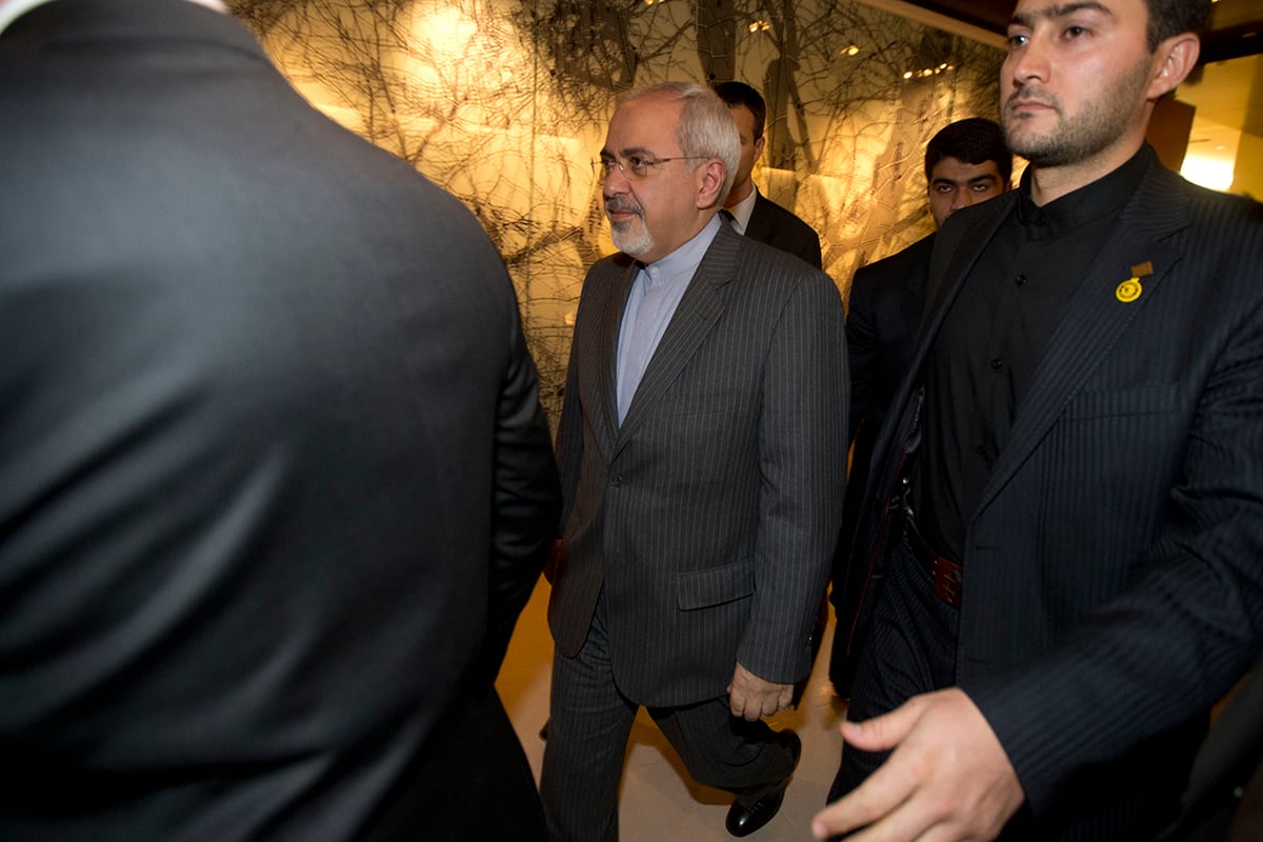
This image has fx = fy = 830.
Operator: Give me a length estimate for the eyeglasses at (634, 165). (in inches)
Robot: Around 7.4in
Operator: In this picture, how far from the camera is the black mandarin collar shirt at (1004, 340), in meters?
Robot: Around 1.040m
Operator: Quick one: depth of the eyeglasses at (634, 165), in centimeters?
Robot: Around 132.0cm
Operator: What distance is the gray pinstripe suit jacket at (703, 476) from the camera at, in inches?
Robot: Around 45.5in
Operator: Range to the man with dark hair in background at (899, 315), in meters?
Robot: Around 1.309m
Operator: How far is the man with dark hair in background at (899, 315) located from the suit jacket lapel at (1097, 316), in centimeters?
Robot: Around 40.9cm
